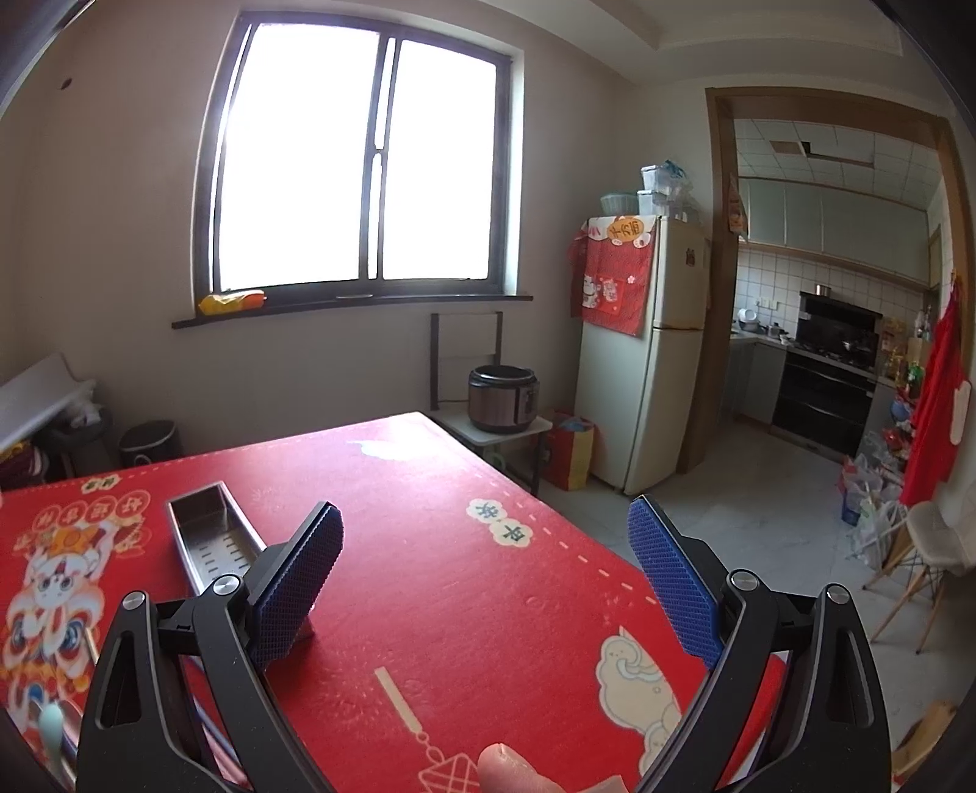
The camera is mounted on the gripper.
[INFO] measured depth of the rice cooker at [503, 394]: 5 feet
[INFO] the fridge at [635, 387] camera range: 5 feet
